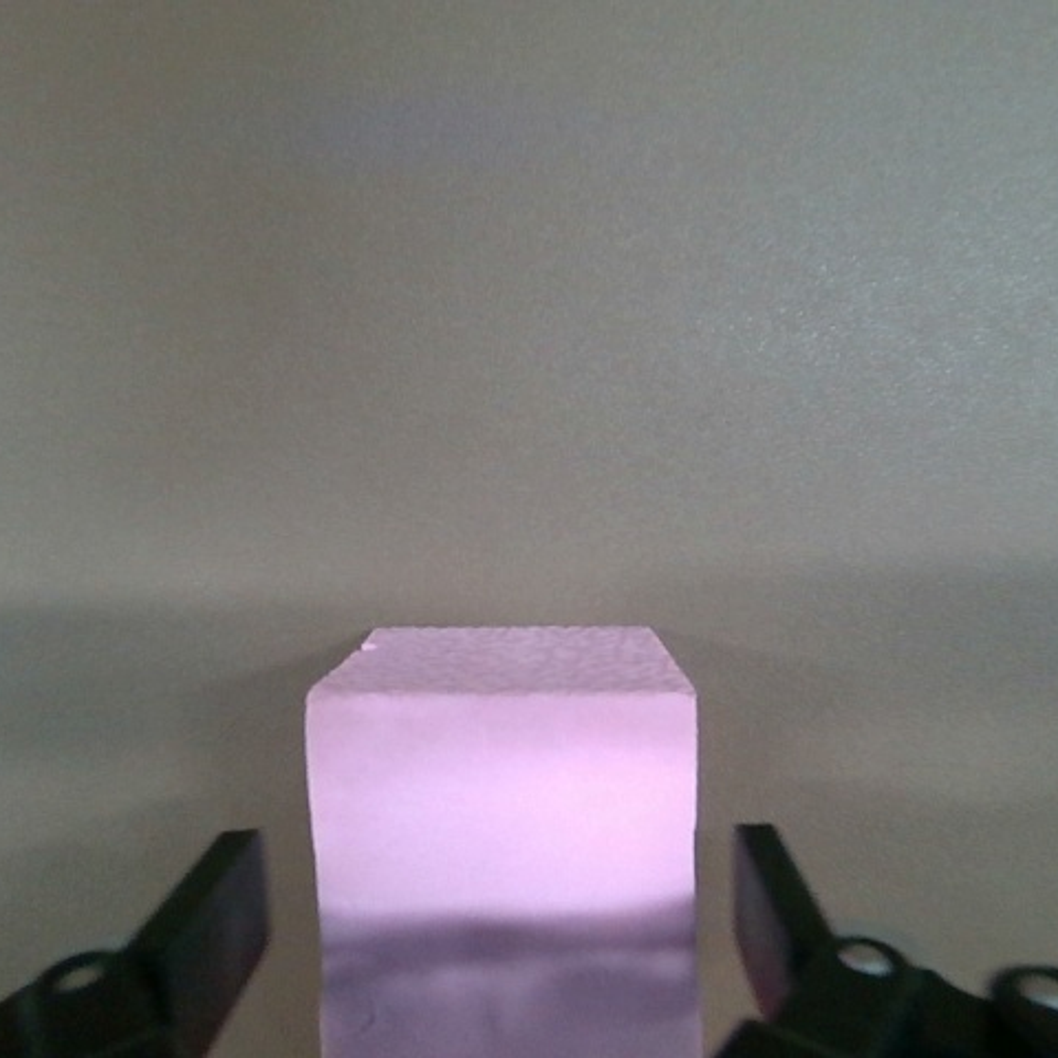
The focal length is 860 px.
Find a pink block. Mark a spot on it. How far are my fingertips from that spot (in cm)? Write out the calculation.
Where the fingertips would meet: at (502, 843), depth ≈ 16.4 cm
Pink block: at (501, 772), depth ≈ 12.0 cm
Forward = object depth − fingertip depth = 12.0 − 16.4 = -4.4 cm
Right of the fingertips ≈ 0.3 cm
Down from the fingertips ≈ -2.6 cm
Straight-line distance = √(forward² + right² + down²) = √((-4.4)² + 0.3² + (-2.6)²) = 5.1 cm
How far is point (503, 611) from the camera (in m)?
0.185
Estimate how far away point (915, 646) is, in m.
0.189
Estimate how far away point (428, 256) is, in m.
0.181
